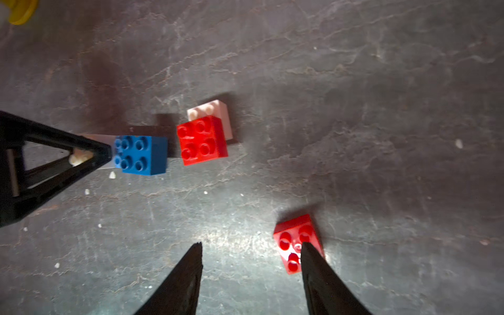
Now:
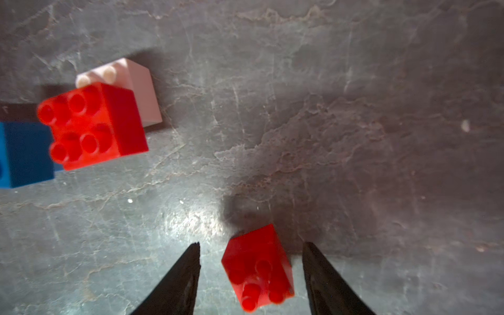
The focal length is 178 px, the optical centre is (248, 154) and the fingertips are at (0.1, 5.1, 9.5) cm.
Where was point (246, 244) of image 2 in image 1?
[289, 227]
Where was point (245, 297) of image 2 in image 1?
[290, 261]
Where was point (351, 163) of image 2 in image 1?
[369, 169]
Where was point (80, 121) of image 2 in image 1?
[200, 137]
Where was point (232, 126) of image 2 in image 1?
[281, 142]
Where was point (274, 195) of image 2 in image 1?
[310, 192]
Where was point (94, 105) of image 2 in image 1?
[207, 128]
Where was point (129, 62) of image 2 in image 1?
[219, 101]
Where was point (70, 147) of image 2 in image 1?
[193, 151]
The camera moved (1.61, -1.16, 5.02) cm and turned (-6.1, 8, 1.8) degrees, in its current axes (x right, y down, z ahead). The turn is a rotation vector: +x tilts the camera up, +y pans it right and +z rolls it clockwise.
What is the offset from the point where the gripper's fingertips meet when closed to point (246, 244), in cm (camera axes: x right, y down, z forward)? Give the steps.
Match in image 1: (289, 227)
Lens distortion: small
With the camera's turn undone = (289, 227) rotated by (6.1, -8, -1.8) degrees = (264, 204)
Parallax in y = 204 - 244 = -40 px
Pixels from centre = 204 - 154 = 50 px
Depth = (focal length × move down - pixels from centre × move ahead) / parallax = (178 × (-1.16) - 50 × 5.02) / (-40) = (-206.48 - 251) / (-40) = -457.48 / (-40) = 11.4 cm
Right of the camera ≈ -0.1 cm
Down from the camera ≈ 5.4 cm
Offset = (right, down, depth) - fingertips = (-0.1, 5.4, 11.4) - (0.1, 5.1, 9.5) = (-0.2, 0.3, 1.9) cm
Between the fingers? no
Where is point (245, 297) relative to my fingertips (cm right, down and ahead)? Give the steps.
Match in image 1: (290, 261)
Lens distortion: small
With the camera's turn undone = (290, 261) rotated by (6.1, -8, -1.8) degrees = (266, 234)
Parallax in y = 234 - 297 = -63 px
Pixels from centre = 234 - 154 = 80 px
Depth = (focal length × move down - pixels from centre × move ahead) / parallax = (178 × (-1.16) - 80 × 5.02) / (-63) = (-206.48 - 401.6) / (-63) = -608.08 / (-63) = 9.7 cm
Right of the camera ≈ -0.2 cm
Down from the camera ≈ 7.3 cm
Offset = (right, down, depth) - fingertips = (-0.2, 7.3, 9.7) - (0.1, 5.1, 9.5) = (-0.3, 2.2, 0.2) cm
Between the fingers? no
